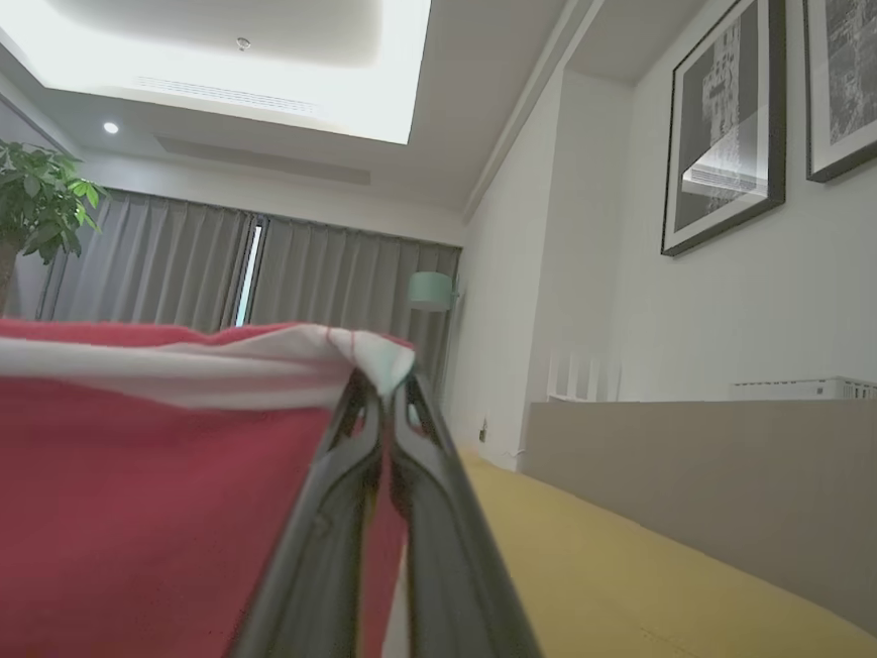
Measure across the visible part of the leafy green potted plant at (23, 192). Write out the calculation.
Actual span: about 76.9 cm
Endpoints: (0, 138), (53, 262)
Span in the image = sqrt((53 - 0)^2 + (262 - 138)^2) = 135 px
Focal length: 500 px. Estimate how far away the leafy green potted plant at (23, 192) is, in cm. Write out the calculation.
Distance = focal length * actual span / span in the image = 500 * 76.9 / 135 = 284.8 cm
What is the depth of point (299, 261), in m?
3.753
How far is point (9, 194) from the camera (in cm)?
273.8
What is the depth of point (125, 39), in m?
2.628
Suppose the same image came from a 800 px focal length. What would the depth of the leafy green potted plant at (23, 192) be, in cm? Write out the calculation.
Distance = focal length * actual span / span in the image = 800 * 76.9 / 135 = 455.7 cm
